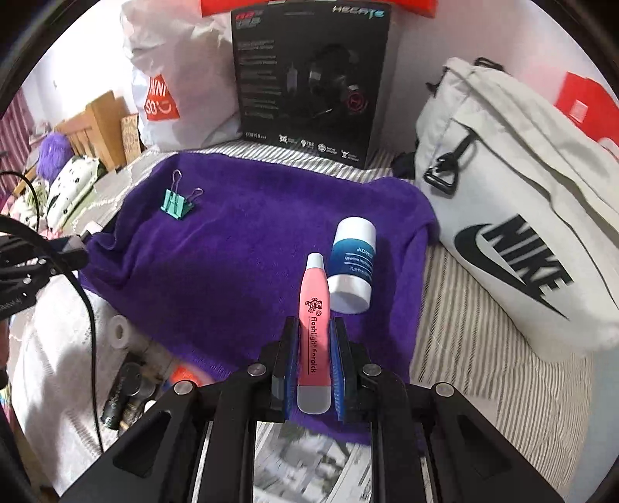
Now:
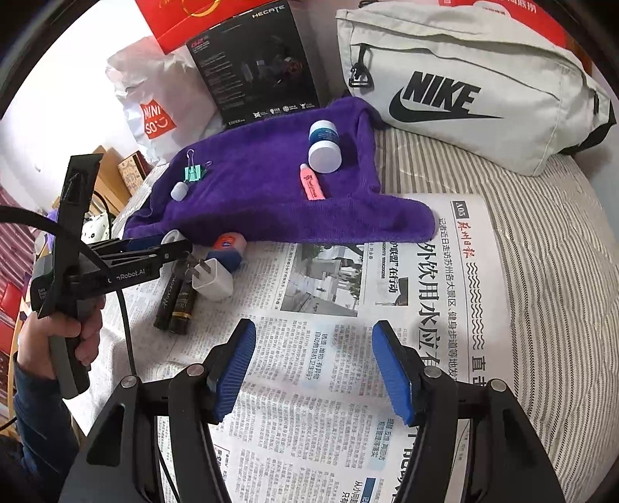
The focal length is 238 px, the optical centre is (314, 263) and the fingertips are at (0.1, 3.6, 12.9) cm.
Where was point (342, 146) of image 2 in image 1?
[375, 280]
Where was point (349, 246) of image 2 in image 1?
[338, 441]
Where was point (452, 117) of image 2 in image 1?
[522, 290]
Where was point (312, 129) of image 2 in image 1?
[342, 230]
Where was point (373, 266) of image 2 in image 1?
[354, 472]
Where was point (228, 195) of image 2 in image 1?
[206, 272]
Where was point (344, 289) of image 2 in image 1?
[316, 485]
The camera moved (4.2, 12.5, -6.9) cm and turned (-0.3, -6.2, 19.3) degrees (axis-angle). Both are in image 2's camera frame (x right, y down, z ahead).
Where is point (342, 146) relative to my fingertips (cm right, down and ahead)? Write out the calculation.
In image 1: (375, 280)
Lens distortion: too large to triangulate
Depth by eye ≈ 27.2 cm
Right of the camera ≈ 3.5 cm
Down from the camera ≈ -14.6 cm
From the fingertips = (right, down, depth) − fingertips = (3.5, -14.6, 27.2) − (0.1, 3.6, 12.9) = (3.4, -18.2, 14.3) cm
Between the fingers? no
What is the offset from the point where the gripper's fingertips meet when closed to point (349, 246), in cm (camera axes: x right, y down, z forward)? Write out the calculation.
In image 1: (338, 441)
Lens distortion: too large to triangulate
Depth by eye ≈ 19.9 cm
Right of the camera = (x − centre x) × depth ÷ focal length = (349 − 314) × 19.9 ÷ 238 = 2.9 cm
Down from the camera = (y − centre y) × depth ÷ focal length = (246 − 263) × 19.9 ÷ 238 = -1.4 cm
From the fingertips = (right, down, depth) − fingertips = (2.9, -1.4, 19.9) − (0.1, 3.6, 12.9) = (2.8, -5.0, 7.0) cm
Between the fingers? no
